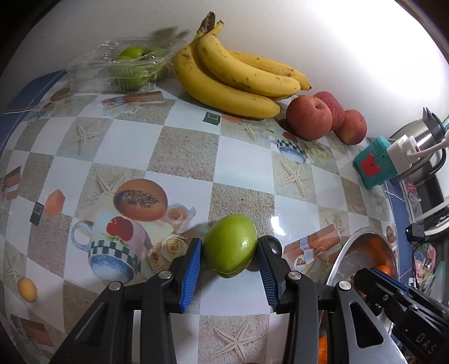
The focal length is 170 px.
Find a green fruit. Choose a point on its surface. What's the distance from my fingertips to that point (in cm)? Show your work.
Where the fingertips would meet: pixel (227, 242), depth ≈ 13.1 cm
Green fruit: pixel (230, 245), depth ≈ 11.0 cm
Ahead = object depth - fingertip depth = 11.0 - 13.1 = -2.1 cm
Right of the fingertips ≈ 0.2 cm
Down from the fingertips ≈ -0.3 cm
Total distance = √(ahead² + right² + down²) = √((-2.1)² + 0.2² + (-0.3)²) = 2.1 cm
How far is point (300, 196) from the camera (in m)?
0.195
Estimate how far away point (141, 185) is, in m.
0.148
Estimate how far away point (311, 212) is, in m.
0.191
